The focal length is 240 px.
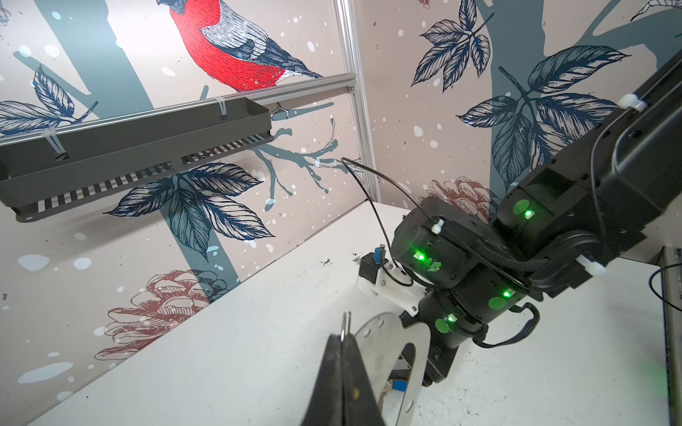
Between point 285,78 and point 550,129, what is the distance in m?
0.65

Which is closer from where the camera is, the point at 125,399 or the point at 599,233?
the point at 599,233

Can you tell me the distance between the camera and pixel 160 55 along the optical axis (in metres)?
0.50

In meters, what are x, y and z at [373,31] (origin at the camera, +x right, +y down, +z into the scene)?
(0.102, -0.486, 0.708)

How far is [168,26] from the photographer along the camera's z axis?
505 mm

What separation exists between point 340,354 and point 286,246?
71.7 cm

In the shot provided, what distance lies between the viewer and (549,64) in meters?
0.47

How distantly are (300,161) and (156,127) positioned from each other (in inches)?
14.95

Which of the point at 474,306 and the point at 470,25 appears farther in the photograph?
the point at 470,25

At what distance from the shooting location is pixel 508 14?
47.9cm

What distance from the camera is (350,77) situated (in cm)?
79.0

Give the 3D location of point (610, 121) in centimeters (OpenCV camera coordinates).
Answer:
(21.3, -6.3, 18.9)

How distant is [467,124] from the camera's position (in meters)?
0.62

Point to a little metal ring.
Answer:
(346, 324)

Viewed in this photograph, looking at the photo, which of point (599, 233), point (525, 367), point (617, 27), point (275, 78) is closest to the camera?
point (599, 233)

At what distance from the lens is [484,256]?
8.22 inches

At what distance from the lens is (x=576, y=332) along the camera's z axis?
1.197 feet

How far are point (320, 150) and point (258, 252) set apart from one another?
366 mm
